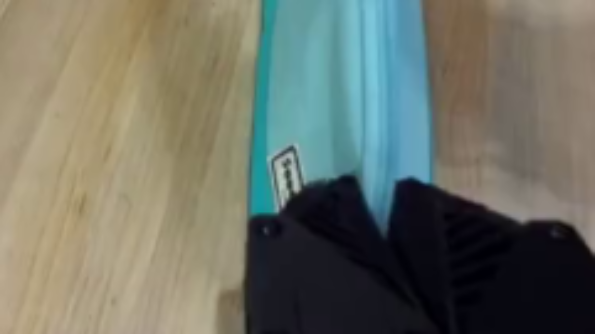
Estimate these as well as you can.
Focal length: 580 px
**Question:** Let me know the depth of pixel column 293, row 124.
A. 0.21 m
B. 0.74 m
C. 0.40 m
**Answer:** A.

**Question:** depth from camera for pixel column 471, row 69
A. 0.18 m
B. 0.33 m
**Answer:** B.

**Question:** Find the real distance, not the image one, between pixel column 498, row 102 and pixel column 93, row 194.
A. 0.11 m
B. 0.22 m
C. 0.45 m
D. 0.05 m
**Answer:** B.

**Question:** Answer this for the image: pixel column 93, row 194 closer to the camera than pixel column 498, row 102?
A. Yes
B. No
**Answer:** A.

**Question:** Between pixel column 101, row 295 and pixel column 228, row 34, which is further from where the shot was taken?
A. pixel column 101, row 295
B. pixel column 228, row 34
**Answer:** B.

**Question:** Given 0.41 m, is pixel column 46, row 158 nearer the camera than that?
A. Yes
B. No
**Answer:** A.

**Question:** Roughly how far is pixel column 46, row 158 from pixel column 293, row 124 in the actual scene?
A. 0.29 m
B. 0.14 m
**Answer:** B.

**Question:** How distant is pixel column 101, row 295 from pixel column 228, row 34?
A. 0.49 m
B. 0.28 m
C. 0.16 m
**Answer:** C.

